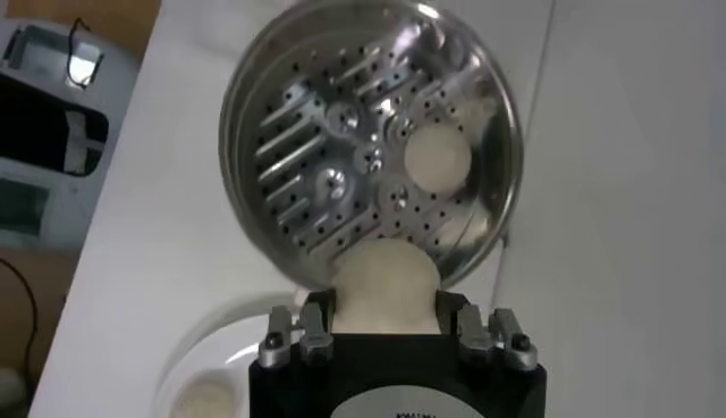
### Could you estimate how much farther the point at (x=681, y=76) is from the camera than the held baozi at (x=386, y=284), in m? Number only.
0.158

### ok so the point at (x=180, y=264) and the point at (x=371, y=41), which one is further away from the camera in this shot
point at (x=180, y=264)

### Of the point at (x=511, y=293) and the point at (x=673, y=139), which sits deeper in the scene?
point at (x=511, y=293)

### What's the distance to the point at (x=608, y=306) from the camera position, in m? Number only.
0.399

